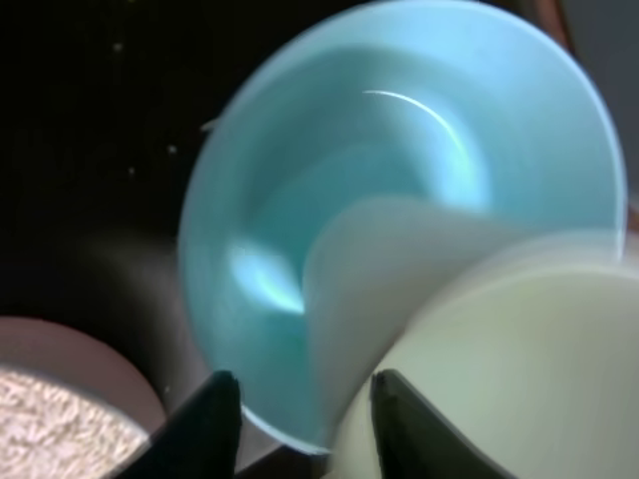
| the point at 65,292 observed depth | 5.1 inches |
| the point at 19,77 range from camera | 4.4 inches |
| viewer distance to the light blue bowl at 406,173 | 5.7 inches |
